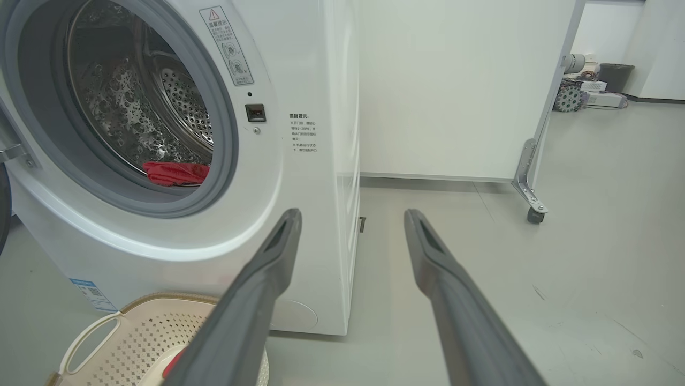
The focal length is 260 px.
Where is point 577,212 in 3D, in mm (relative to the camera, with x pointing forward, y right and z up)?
(843, 780, -68)

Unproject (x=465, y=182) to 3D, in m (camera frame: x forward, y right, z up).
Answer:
(1.033, 0.489, 0.034)

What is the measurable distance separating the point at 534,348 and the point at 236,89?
662 mm

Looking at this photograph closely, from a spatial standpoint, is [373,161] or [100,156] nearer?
[100,156]

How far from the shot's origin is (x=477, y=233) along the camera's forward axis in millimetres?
777

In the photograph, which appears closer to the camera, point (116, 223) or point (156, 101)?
point (116, 223)

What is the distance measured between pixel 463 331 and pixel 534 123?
966 millimetres

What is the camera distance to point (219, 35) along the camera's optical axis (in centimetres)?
26.1

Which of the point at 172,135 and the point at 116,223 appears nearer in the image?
the point at 116,223

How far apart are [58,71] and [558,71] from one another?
1090mm

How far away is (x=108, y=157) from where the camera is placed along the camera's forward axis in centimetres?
42.9

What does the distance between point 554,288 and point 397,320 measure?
386mm

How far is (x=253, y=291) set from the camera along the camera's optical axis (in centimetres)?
6.7

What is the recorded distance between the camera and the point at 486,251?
71.0 cm

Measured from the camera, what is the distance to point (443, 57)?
743 millimetres

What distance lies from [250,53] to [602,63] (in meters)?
3.166

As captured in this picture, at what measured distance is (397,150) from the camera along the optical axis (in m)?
0.917

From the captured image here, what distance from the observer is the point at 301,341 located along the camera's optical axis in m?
0.513

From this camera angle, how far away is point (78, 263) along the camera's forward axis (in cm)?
46.0

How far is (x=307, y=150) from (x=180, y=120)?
0.498 m

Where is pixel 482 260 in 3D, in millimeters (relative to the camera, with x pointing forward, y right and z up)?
(683, 369, -181)

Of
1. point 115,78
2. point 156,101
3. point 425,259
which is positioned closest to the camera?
point 425,259

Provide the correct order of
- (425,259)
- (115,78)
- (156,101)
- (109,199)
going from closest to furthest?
1. (425,259)
2. (109,199)
3. (115,78)
4. (156,101)
